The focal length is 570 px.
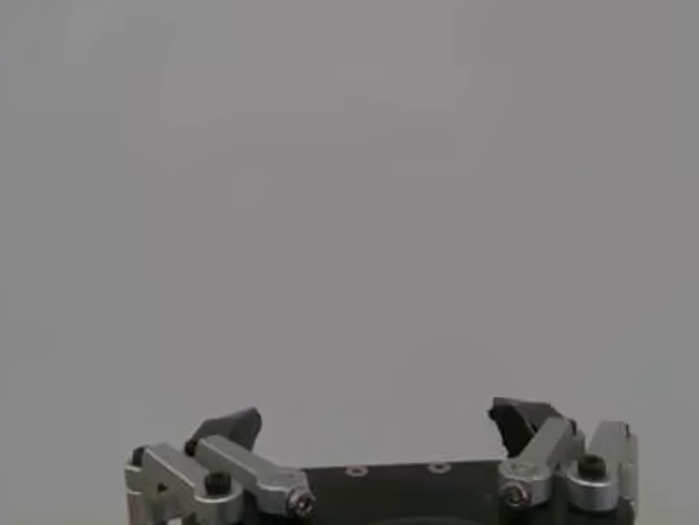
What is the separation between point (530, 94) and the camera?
34.7cm

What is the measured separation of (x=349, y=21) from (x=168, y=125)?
140 millimetres

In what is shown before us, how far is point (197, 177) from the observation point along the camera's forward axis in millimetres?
388

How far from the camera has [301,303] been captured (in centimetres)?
37.1

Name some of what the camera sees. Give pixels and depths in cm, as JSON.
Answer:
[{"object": "plain pale wall", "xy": [344, 163], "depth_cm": 36.9}]

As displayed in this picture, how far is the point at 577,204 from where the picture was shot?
33.6 centimetres

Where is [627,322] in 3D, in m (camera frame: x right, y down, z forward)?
(0.160, 0.034, 0.325)

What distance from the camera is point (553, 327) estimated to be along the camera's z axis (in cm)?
33.9

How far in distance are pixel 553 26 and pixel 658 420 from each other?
239 millimetres

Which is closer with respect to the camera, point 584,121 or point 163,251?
point 584,121

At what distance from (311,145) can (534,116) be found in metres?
0.139

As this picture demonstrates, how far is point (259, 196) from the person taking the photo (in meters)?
0.379

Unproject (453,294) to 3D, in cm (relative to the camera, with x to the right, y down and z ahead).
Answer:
(6.4, 2.0, 35.5)

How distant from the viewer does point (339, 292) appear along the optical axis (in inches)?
14.42

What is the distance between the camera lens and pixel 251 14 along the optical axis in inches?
15.08

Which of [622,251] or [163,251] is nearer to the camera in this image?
[622,251]
